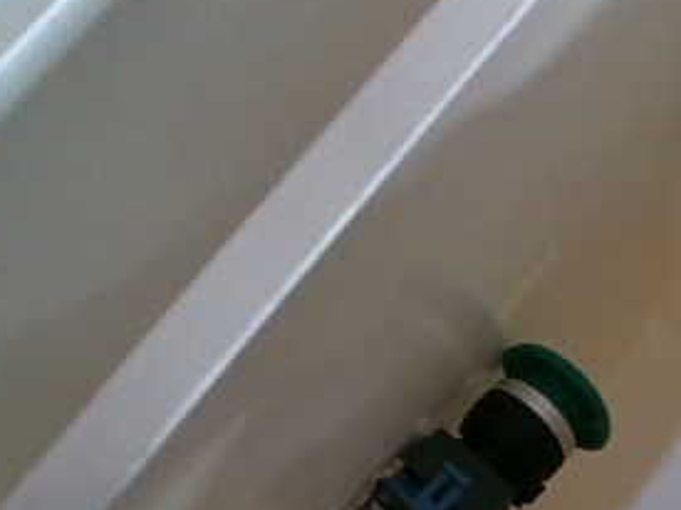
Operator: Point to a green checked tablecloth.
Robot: This photo doesn't show any green checked tablecloth.
